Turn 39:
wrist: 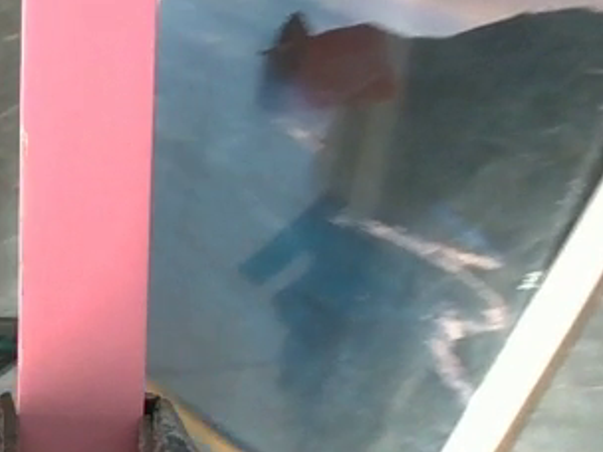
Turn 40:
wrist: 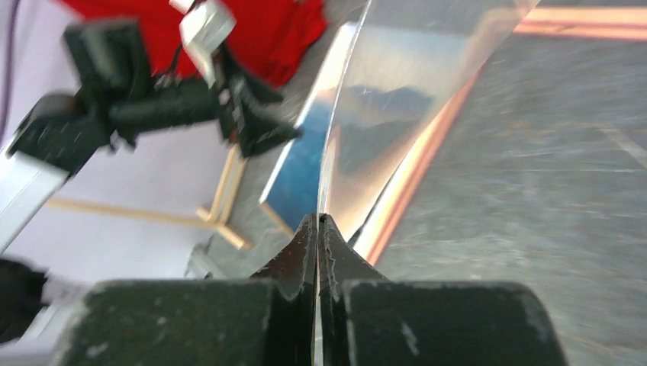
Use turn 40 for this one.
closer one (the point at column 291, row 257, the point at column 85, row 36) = the point at column 291, row 257
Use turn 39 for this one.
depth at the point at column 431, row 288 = 41.9 centimeters
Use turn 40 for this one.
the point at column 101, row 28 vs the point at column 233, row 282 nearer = the point at column 233, row 282
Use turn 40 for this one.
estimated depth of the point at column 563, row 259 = 31.4 centimeters
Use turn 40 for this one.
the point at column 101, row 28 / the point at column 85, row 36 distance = 1.6 centimeters
